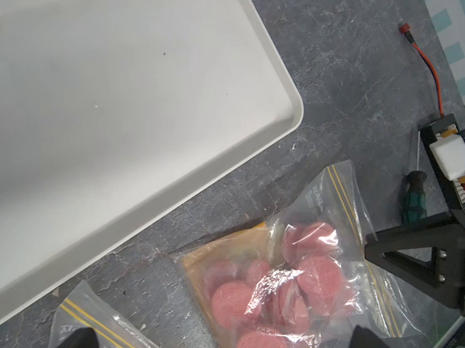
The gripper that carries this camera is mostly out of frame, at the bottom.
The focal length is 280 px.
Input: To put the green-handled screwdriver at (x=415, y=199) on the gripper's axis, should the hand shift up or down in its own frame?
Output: In the gripper's frame, the vertical direction toward the green-handled screwdriver at (x=415, y=199) is down.
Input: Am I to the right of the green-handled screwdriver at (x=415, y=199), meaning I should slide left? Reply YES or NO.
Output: NO.
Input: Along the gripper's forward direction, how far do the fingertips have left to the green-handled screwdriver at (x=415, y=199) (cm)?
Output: Ignoring sideways offset, the green-handled screwdriver at (x=415, y=199) is ahead of the fingertips along the approach axis by 26.8cm.
